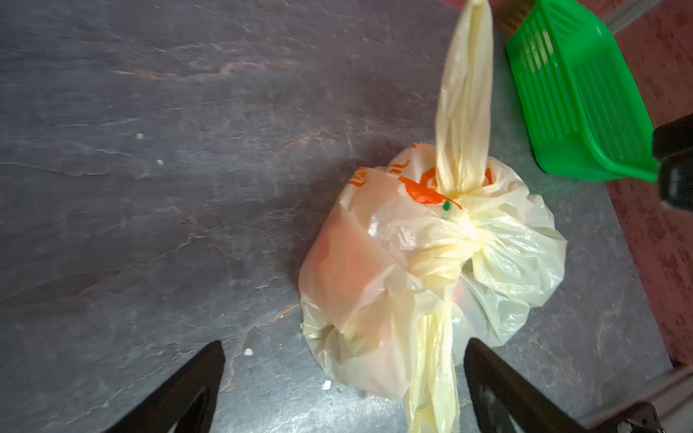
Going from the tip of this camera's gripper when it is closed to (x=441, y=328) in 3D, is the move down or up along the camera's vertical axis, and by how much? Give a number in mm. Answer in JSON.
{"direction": "down", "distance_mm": 32}

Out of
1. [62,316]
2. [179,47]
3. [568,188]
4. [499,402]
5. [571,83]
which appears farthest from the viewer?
[568,188]

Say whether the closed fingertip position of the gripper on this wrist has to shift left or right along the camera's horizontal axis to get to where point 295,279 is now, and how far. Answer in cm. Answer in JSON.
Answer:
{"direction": "left", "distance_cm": 4.9}

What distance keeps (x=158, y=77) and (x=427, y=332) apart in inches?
13.29

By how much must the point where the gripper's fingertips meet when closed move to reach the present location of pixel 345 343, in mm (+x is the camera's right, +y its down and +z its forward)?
(2, 45, 100)

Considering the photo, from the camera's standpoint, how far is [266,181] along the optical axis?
262 mm

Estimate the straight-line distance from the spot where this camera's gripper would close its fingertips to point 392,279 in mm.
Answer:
83

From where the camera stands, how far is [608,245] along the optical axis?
0.497 metres

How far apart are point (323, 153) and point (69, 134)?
0.750 ft

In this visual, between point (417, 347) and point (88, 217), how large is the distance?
0.278 m

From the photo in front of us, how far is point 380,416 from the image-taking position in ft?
0.799

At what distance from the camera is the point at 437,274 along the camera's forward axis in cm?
18.2

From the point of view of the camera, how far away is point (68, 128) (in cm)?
20.8

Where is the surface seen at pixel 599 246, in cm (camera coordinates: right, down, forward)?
(50.9, 6.0, 48.3)

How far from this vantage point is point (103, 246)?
0.646 ft

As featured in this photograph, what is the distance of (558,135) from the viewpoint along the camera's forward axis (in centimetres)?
42.4

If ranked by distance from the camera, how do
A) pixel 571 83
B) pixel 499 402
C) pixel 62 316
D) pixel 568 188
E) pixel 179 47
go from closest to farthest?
pixel 499 402, pixel 62 316, pixel 179 47, pixel 571 83, pixel 568 188

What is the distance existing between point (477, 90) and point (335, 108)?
202mm

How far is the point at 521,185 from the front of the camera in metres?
0.208

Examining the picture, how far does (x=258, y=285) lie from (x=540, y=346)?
0.402 meters

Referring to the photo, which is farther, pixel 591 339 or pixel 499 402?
pixel 591 339

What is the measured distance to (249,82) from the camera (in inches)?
11.24

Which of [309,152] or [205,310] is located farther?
[309,152]

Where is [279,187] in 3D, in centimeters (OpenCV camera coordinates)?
(-7.1, -2.8, 26.6)

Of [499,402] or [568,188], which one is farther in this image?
[568,188]

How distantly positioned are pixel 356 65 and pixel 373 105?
0.064 meters

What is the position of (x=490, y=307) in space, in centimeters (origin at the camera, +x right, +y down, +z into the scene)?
(15.0, 8.9, 24.8)
